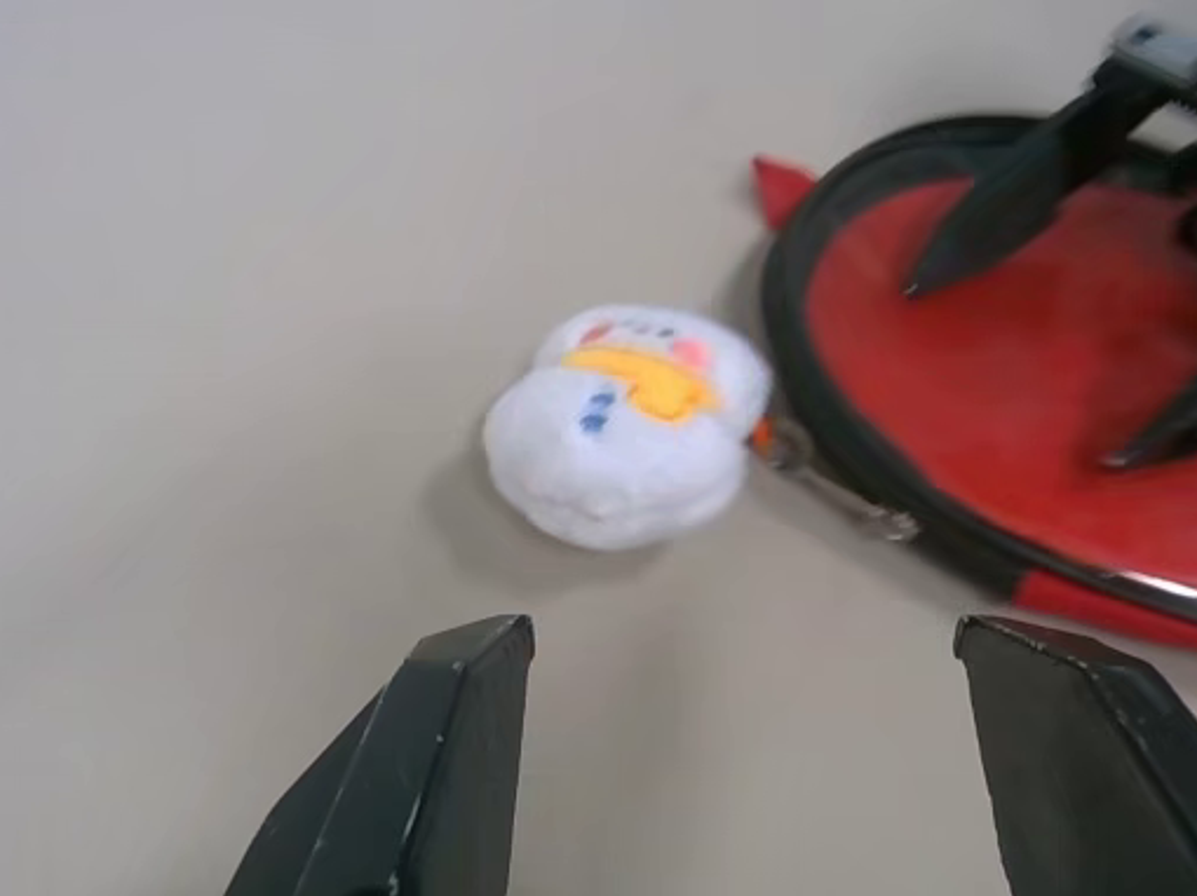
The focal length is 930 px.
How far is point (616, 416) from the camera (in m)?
0.187
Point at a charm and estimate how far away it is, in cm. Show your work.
Pixel: (630, 430)
Edge pixels: (502, 392), (748, 462)
Size in the image = √((748 - 502)² + (462 - 392)²) = 256 px
Physical size ≈ 5.4 cm
Depth = focal length · physical size / size in the image = 930 · 5.4 / 256 = 19.6 cm
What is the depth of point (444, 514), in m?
0.211
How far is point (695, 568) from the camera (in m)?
0.210
